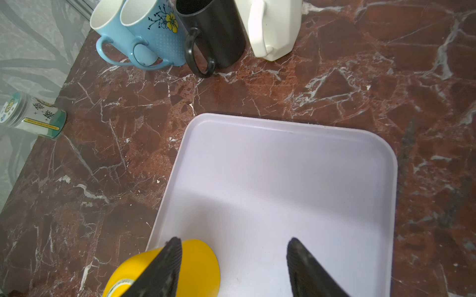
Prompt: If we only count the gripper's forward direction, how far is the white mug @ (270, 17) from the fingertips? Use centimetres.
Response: 17.4 cm

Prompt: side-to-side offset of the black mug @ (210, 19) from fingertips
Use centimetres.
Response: left by 2.4 cm

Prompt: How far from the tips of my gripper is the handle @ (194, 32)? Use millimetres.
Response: 250 mm

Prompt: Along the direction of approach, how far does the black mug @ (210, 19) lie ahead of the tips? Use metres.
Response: 0.211 m

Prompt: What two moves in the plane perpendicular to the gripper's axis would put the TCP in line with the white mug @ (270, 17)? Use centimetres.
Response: right by 4.8 cm and up by 12.8 cm

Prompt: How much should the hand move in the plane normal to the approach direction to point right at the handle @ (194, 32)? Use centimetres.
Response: left by 4.9 cm and up by 11.9 cm

